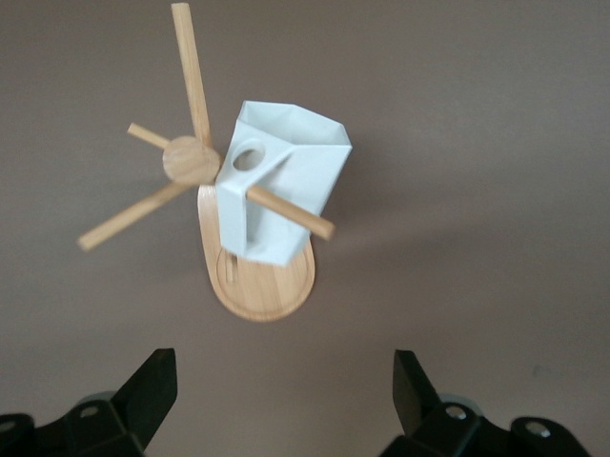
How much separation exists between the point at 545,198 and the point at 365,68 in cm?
30.4

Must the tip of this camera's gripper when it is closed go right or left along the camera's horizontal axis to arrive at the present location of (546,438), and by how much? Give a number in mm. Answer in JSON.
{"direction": "right", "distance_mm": 70}

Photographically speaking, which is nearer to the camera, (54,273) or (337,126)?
(337,126)

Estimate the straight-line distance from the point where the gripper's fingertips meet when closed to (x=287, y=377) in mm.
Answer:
367

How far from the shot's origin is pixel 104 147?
0.458 metres

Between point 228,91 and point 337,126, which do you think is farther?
point 228,91

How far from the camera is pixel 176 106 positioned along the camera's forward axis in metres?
0.460

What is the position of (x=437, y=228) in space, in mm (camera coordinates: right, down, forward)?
(176, -6, 499)

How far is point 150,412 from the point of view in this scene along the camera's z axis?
0.415 feet

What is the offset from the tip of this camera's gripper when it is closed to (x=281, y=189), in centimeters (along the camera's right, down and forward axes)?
(-0.6, -8.9, 6.6)

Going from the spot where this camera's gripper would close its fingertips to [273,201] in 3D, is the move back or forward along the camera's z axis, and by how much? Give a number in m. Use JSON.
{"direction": "forward", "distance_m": 0.044}

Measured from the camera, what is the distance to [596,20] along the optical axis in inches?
19.15

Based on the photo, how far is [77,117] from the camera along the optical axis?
452mm

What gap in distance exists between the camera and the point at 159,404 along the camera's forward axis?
0.135 m

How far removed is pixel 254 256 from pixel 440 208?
31.6cm

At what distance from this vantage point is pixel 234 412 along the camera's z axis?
0.503m

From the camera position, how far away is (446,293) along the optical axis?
50.9 centimetres

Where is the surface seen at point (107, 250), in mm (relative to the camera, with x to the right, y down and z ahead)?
(-258, 23, 471)

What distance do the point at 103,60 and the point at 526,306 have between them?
647 mm

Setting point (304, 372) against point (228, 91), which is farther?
point (304, 372)

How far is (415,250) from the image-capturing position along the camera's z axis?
50.0 cm

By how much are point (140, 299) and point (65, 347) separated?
11.8 cm

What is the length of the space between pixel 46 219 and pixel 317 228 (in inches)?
16.73

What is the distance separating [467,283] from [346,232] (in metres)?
0.185

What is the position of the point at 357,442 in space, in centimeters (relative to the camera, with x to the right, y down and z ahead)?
(7.1, 29.8, 52.1)
